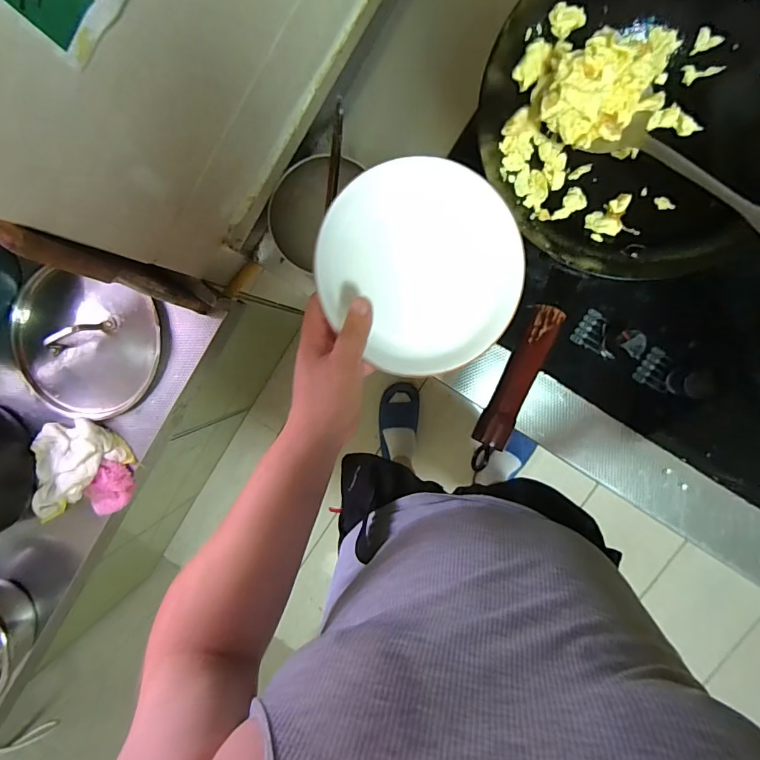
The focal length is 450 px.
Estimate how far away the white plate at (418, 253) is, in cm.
37.8
